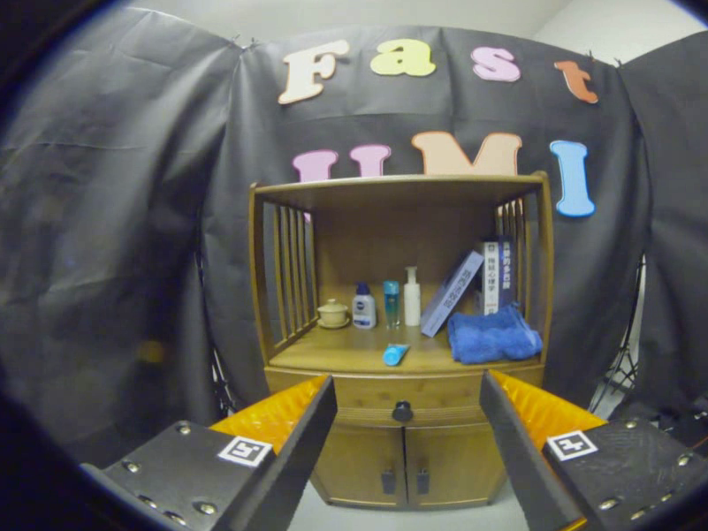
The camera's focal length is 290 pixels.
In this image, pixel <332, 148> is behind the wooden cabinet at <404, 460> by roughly 37.0 centimeters.
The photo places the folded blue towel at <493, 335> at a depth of 48.2 centimeters.
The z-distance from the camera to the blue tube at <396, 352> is 52.8 centimeters.
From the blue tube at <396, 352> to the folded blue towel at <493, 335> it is 19.0 centimeters.
